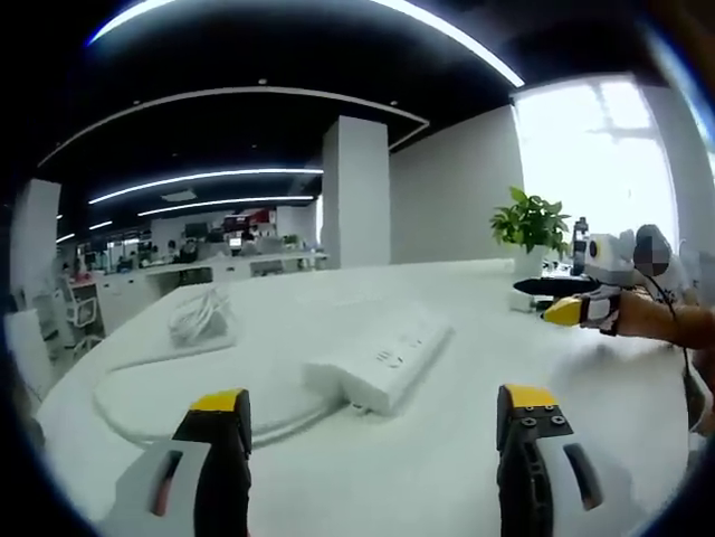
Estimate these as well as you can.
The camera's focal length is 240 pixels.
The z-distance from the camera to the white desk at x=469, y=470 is 0.099 meters.
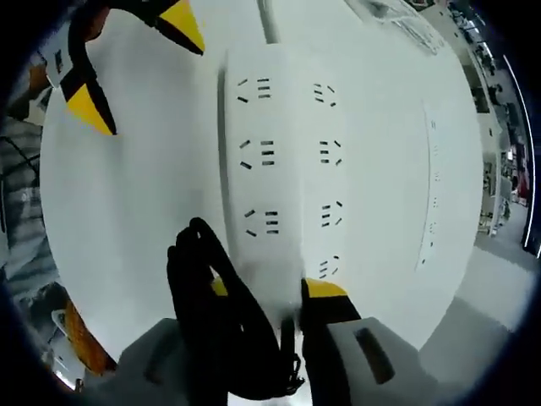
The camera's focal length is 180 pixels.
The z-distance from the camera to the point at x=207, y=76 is 0.125 meters.
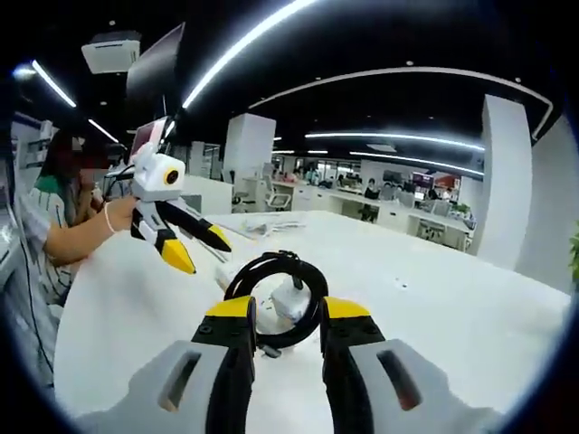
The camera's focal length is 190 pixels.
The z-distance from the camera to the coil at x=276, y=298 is 0.188 meters.
